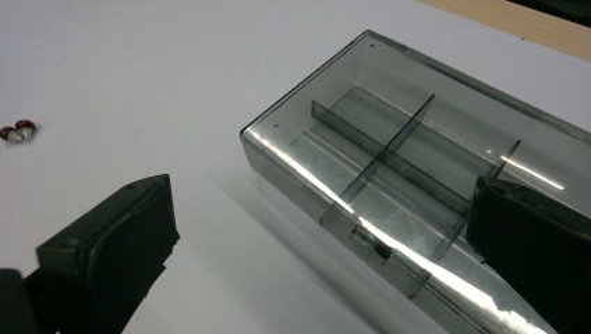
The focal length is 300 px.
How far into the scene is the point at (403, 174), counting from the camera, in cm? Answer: 20.2 centimeters
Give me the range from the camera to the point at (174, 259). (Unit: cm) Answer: 18.1 centimeters
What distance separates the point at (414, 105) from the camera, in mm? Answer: 229 millimeters
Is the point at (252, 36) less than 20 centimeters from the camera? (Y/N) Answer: N
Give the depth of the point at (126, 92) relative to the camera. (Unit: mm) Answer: 258 millimeters
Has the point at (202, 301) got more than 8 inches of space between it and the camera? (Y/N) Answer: N
